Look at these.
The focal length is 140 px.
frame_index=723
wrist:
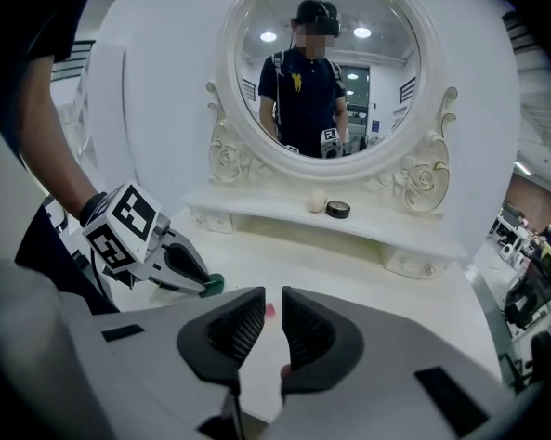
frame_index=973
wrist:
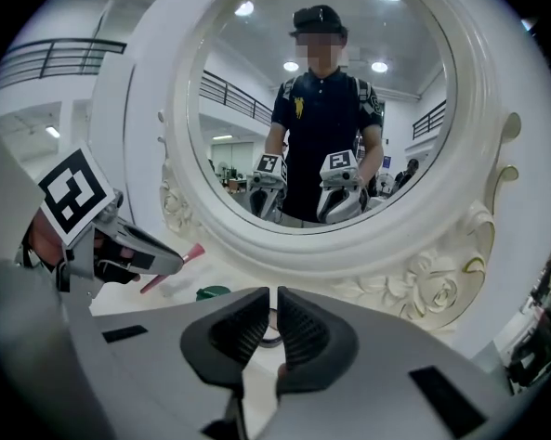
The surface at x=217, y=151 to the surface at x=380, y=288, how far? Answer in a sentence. From the surface at x=217, y=151 to the surface at x=380, y=288 it is 5.534 m.
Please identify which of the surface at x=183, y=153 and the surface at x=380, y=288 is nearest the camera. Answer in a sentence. In the comparison between the surface at x=183, y=153 and the surface at x=380, y=288, the closer to the camera is the surface at x=380, y=288.
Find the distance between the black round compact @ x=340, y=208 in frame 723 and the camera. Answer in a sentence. The black round compact @ x=340, y=208 in frame 723 sits 0.265 m from the camera.
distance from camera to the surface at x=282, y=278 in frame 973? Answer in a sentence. The picture puts the surface at x=282, y=278 in frame 973 at a depth of 0.213 m.
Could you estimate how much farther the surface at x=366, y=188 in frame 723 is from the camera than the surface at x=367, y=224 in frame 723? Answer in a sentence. The surface at x=366, y=188 in frame 723 is more remote from the camera than the surface at x=367, y=224 in frame 723 by 0.047 m.
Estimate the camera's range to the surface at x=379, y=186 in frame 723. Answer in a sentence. The distance between the lens and the surface at x=379, y=186 in frame 723 is 0.282 m.
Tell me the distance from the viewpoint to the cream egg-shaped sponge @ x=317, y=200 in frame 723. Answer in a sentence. From the lens, the cream egg-shaped sponge @ x=317, y=200 in frame 723 is about 0.277 m away.
